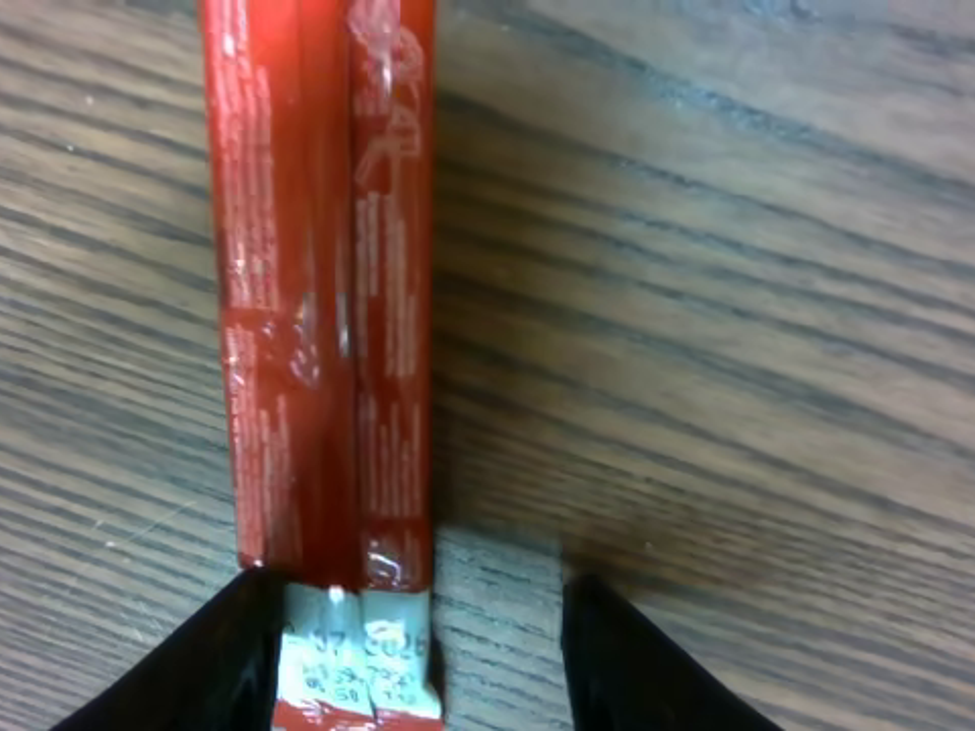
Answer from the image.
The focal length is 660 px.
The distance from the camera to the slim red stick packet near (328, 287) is 87 mm.
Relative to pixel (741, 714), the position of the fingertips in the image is higher.
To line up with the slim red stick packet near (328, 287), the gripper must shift left.
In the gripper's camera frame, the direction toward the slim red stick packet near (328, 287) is up.
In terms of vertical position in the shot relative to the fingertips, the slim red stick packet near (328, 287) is further up.
